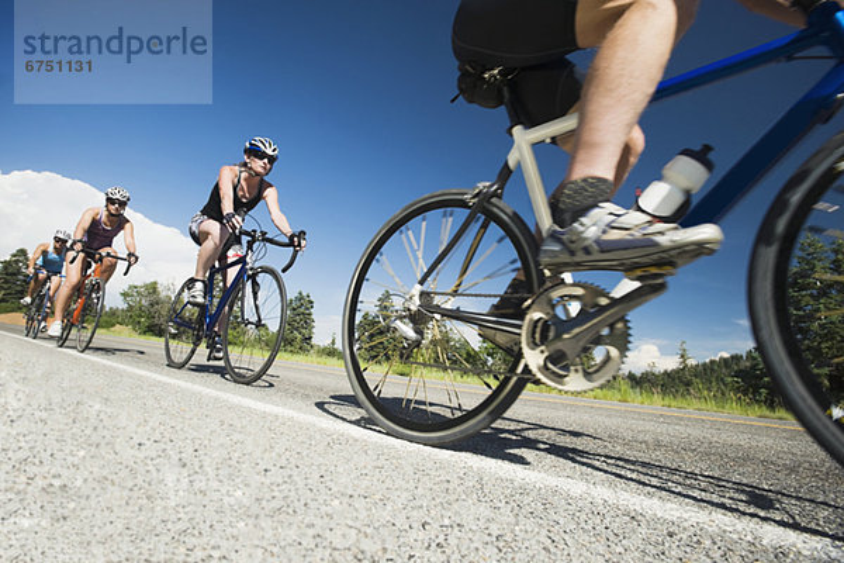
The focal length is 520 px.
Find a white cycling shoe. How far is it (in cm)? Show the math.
Position in the image: (625, 242)
Edge pixels: (542, 245), (723, 237)
Size in the image = √((723 - 542)² + (245 - 237)²) = 181 px
True size ≈ 33.1 cm
Depth = focal length · true size / size in the image = 520 · 33.1 / 181 = 95.1 cm
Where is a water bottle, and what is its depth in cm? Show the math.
Position in the image: (677, 185)
Edge pixels: (650, 214), (711, 147)
Size in the image = √((711 - 650)² + (214 - 147)²) = 91 px
True size ≈ 16.8 cm
Depth = focal length · true size / size in the image = 520 · 16.8 / 91 = 96.0 cm
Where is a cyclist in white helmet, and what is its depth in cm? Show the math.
Position in the image: (234, 210)
Edge pixels: (192, 303), (270, 140)
Size in the image = √((270 - 192)² + (303 - 140)²) = 181 px
True size ≈ 108.3 cm
Depth = focal length · true size / size in the image = 520 · 108.3 / 181 = 311.1 cm
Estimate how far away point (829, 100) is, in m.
0.927
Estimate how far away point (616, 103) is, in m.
0.994
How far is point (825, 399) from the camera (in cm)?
81.5
